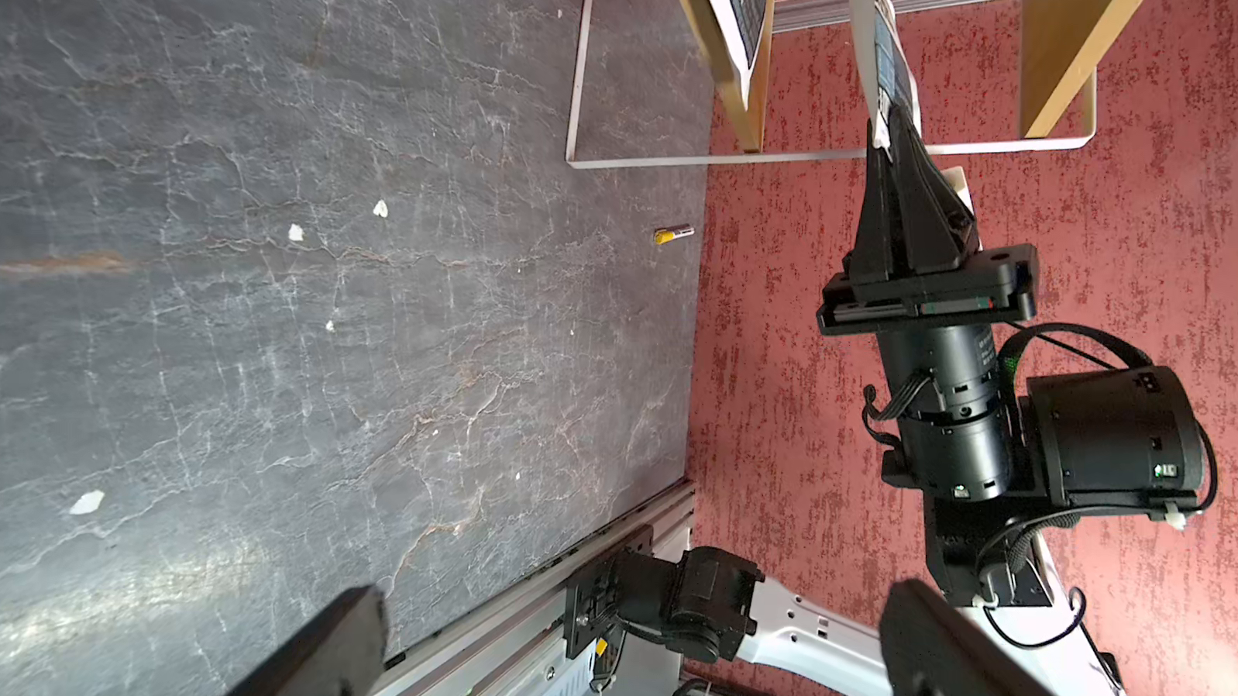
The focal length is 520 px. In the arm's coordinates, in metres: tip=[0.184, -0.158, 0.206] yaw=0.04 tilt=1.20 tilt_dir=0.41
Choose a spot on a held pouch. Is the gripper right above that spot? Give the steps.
Held pouch: at (882, 36)
Spot straight below the gripper: (76, 446)
Gap right in the picture ≈ 0.221 m
Gap up in the picture ≈ 0.156 m
Picture right, in the arm's axes = (cos(yaw), sin(yaw)) = (cos(0.04), sin(0.04)) = (0.999, 0.040)
Picture up, in the arm's axes = (-sin(yaw), cos(yaw)) = (-0.040, 0.999)
Move = gap right × picture right + gap up × picture up = 0.221 × (0.999, 0.040) + 0.156 × (-0.040, 0.999) = (0.215, 0.165) m
Goal = tip + move = (0.184, -0.158) + (0.215, 0.165) = (0.399, 0.007) m
Length of the move = √(0.215² + 0.165²) = 0.271 m
Lined up (within 0.02 m)? 0.271 ≥ 0.02, so no
